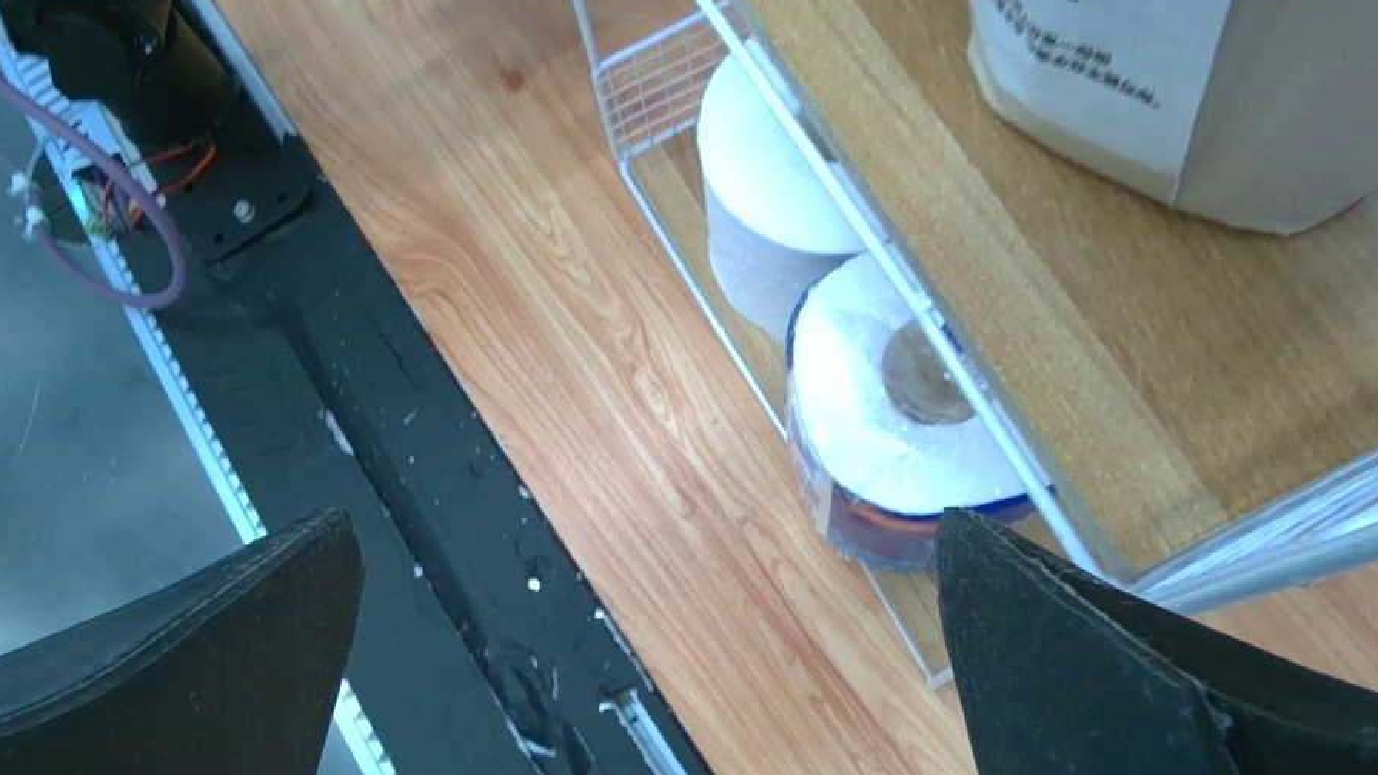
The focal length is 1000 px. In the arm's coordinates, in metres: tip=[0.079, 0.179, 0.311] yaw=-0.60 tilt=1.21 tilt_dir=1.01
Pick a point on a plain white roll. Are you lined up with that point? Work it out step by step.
Plain white roll: at (779, 231)
Going straight down, the gripper lands at: (731, 675)
Gap right in the image ~ 0.028 m
Gap up in the image ~ 0.155 m
Image right, in the arm's axes = (cos(yaw), sin(yaw)) = (cos(-0.60), sin(-0.60)) = (0.825, -0.565)
Image up, in the arm's axes = (-sin(yaw), cos(yaw)) = (0.565, 0.825)
Move = gap right * image right + gap up * image up = 0.028 * (0.825, -0.565) + 0.155 * (0.565, 0.825) = (0.111, 0.112) m
Target = tip + move = (0.079, 0.179) + (0.111, 0.112) = (0.190, 0.291) m
Length of the move = sqrt(0.111**2 + 0.112**2) = 0.158 m
Lined up (within 0.02 m)? 0.158 >= 0.02, so no
